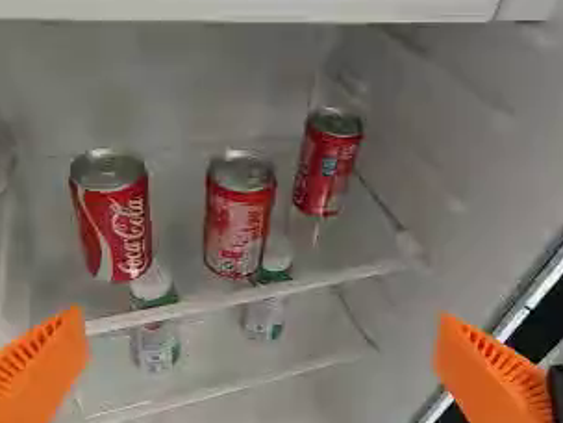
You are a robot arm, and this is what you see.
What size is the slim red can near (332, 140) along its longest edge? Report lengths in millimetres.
109 mm
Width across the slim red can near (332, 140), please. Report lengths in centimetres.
5.1 cm
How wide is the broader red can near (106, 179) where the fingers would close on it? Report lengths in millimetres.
51 mm
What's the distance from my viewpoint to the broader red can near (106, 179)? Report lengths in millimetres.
322 mm
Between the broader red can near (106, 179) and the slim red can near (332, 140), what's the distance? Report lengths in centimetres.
20.7 cm
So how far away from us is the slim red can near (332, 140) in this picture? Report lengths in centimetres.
41.5 cm
